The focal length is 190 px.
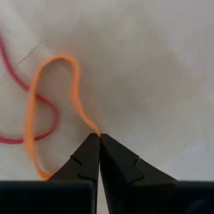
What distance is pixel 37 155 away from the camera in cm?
11.1

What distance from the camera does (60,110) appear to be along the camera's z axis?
10.7cm

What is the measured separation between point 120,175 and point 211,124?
85 millimetres

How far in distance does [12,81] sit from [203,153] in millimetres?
124

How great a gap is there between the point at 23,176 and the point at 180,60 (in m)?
0.115

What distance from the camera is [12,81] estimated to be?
3.85 inches

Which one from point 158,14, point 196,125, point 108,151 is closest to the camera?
point 108,151

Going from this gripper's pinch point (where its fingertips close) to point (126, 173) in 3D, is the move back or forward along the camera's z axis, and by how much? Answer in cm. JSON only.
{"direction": "back", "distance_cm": 4.6}

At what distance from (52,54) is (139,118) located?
62 mm

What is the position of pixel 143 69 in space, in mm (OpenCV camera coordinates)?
(19, -20, 110)

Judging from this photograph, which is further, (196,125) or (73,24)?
(196,125)

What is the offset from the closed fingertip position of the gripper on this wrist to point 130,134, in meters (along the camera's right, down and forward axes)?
(0.019, -0.003, 0.009)

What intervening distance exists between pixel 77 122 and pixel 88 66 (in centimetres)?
3.2

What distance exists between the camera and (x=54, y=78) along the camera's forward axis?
0.102m

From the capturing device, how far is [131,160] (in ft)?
0.238

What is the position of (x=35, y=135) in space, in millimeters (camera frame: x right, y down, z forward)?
(-42, 17, 108)

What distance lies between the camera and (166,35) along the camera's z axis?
0.107m

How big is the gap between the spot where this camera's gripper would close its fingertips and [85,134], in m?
0.008

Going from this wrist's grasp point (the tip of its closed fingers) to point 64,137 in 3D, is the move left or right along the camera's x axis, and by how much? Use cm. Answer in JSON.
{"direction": "left", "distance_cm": 1.9}

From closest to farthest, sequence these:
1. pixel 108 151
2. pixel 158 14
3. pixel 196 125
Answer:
pixel 108 151 → pixel 158 14 → pixel 196 125

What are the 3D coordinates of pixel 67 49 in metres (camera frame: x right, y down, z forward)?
(-0.021, -0.030, 0.099)

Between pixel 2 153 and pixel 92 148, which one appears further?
pixel 2 153

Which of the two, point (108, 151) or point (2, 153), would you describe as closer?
point (108, 151)

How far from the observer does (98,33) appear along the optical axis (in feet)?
0.328

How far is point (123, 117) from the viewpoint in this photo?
115 millimetres

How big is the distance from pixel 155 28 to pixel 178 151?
0.247 ft

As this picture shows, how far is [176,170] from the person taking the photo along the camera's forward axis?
5.17 inches
